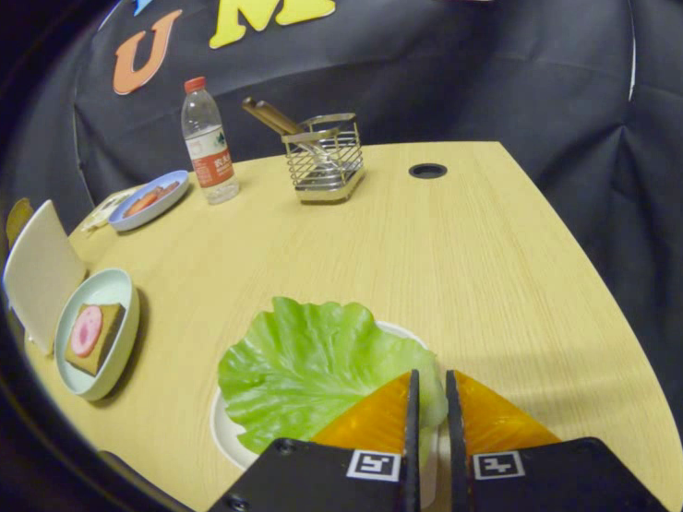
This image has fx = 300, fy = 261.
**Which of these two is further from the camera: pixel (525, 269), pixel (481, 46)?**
pixel (481, 46)

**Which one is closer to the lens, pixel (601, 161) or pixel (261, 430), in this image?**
pixel (261, 430)

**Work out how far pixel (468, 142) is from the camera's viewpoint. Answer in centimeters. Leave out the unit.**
47.9

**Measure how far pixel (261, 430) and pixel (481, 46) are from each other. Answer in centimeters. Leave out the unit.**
79.6

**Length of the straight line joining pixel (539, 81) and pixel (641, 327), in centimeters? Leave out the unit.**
74.1

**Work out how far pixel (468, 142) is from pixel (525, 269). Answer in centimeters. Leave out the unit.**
37.8

